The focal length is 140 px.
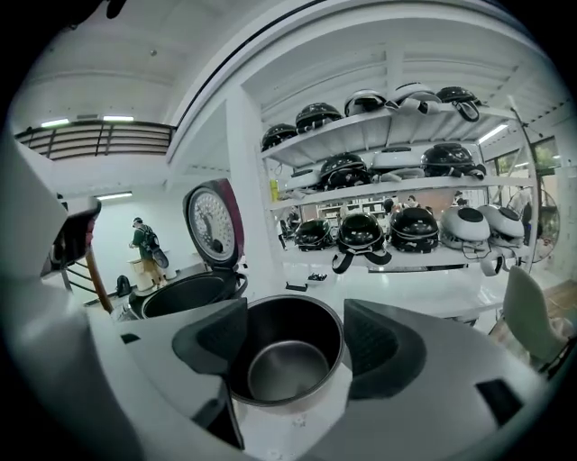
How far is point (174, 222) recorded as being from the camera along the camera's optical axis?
132.64 inches

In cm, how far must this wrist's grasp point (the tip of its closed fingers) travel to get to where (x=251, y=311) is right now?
24.8

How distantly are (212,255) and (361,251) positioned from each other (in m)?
0.79

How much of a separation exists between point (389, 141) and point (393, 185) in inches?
26.85

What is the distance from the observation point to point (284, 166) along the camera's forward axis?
4.382 ft

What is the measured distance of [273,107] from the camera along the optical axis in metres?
1.50

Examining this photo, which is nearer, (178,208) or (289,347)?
(289,347)

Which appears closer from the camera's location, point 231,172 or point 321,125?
point 321,125

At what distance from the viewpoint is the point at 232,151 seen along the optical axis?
100.9 centimetres

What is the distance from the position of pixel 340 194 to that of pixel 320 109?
0.57 metres

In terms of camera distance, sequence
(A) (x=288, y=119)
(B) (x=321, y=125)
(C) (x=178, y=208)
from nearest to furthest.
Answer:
1. (B) (x=321, y=125)
2. (A) (x=288, y=119)
3. (C) (x=178, y=208)

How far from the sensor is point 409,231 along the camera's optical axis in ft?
2.19

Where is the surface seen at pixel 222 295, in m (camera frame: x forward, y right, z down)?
(0.285, -0.162, 0.145)

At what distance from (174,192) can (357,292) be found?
5044mm

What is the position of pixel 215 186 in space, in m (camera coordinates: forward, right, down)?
(0.317, -0.198, -0.123)

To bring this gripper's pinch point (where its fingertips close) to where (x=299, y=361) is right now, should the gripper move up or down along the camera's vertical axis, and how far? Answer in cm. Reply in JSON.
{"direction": "down", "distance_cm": 26.5}

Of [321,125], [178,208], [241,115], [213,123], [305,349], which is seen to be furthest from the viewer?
[178,208]

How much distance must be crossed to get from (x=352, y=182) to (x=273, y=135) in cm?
65.5

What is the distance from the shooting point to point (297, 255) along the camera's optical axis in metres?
1.11

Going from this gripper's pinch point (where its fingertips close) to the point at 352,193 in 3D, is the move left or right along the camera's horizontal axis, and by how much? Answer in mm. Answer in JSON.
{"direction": "right", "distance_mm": 354}

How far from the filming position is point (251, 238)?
3.608 ft

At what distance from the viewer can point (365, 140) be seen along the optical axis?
0.89 meters

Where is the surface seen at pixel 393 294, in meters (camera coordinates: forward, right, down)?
(0.880, 0.806, 0.480)

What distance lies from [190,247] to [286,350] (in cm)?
472.3

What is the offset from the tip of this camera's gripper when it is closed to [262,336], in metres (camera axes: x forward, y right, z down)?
(0.197, -0.068, 0.213)

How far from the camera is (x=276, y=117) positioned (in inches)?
68.37
